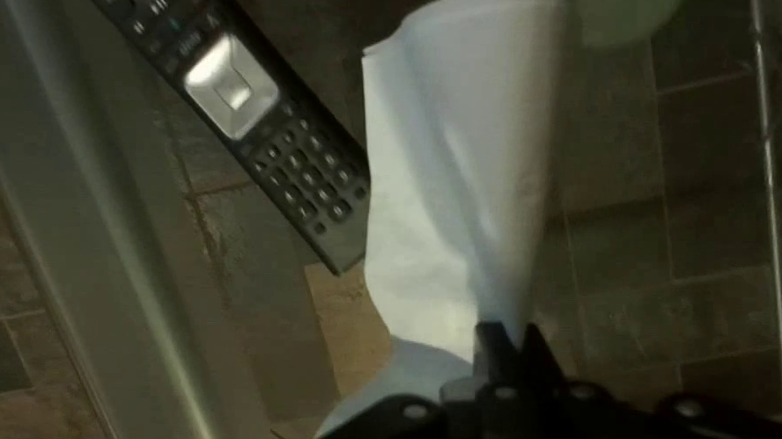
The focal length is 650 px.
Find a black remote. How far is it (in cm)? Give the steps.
Position in the image: (180, 16)
Edges: (207, 122), (281, 57)
Apparent span = sqrt((281 - 207)**2 + (122 - 57)**2) = 98 px
Real span ~ 4.4 cm
Distance = focal length * real span / apparent span = 650 * 4.4 / 98 = 29.2 cm
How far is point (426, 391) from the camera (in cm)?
17.2
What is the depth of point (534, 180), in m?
0.16
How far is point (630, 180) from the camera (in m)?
1.03
